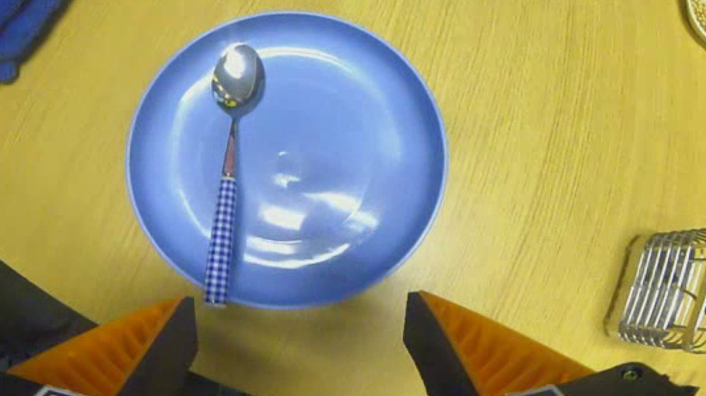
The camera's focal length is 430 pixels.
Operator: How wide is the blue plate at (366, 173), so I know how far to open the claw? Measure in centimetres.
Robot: 21.1
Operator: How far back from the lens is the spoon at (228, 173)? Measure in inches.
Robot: 11.0
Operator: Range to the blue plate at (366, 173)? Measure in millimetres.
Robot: 284
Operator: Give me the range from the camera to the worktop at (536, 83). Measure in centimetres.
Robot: 30.5
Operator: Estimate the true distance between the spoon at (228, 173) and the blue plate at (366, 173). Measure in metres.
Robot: 0.091
